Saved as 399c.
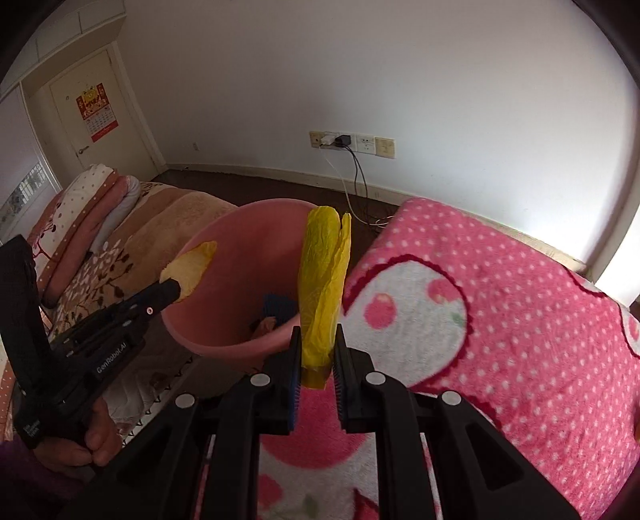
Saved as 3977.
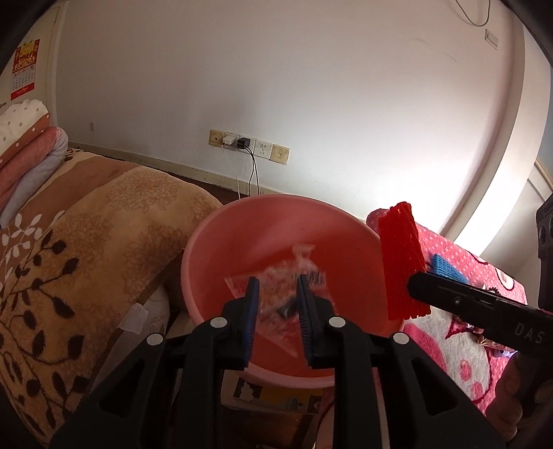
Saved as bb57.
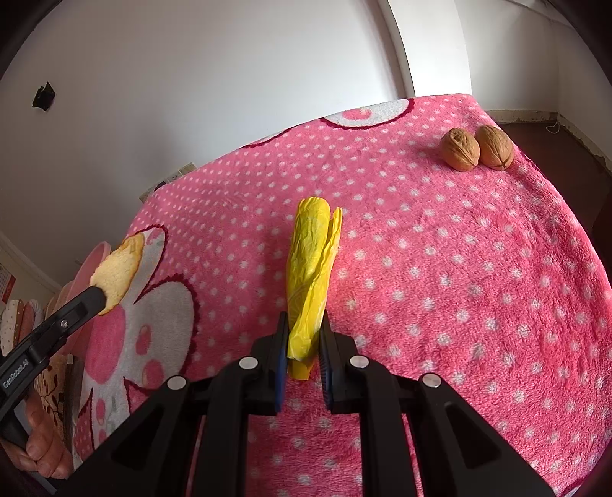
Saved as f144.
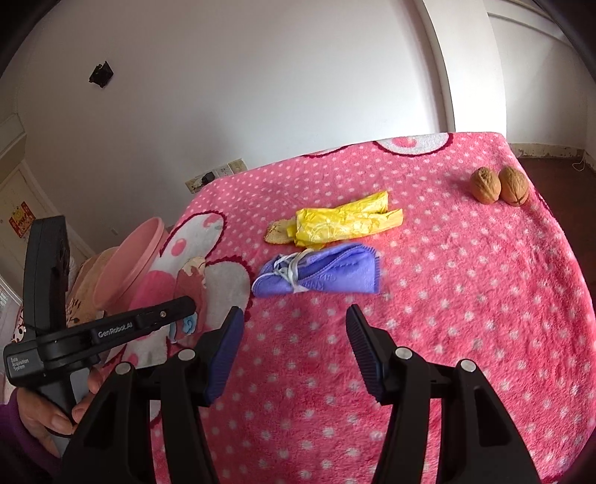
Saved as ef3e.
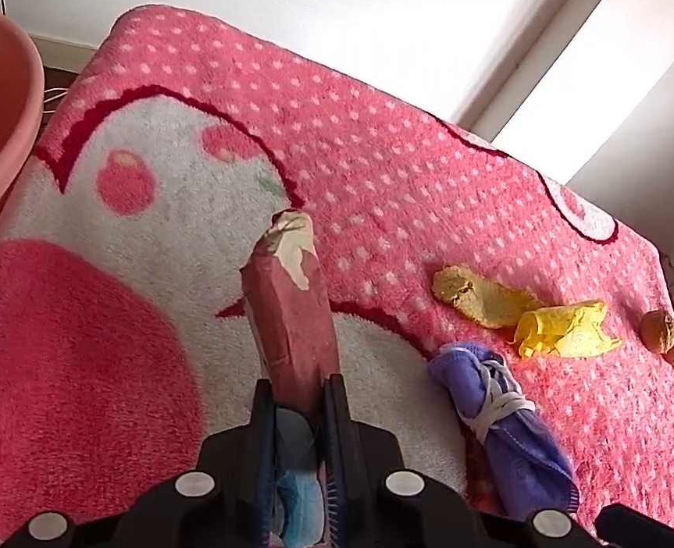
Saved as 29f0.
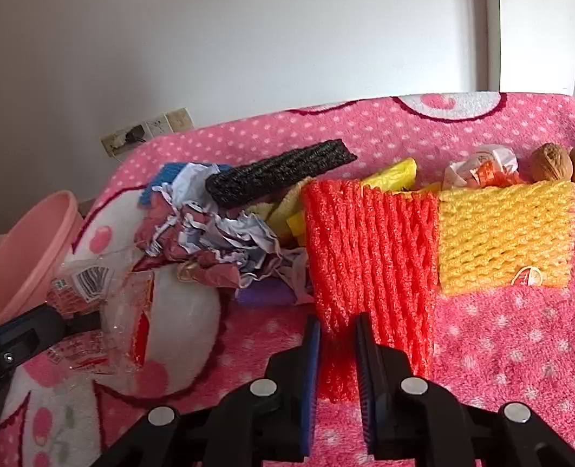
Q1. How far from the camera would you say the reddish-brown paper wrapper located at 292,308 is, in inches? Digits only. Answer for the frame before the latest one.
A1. 4.7

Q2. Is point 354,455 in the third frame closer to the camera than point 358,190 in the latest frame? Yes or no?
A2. yes

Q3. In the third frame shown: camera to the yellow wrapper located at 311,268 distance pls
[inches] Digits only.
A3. 4.5

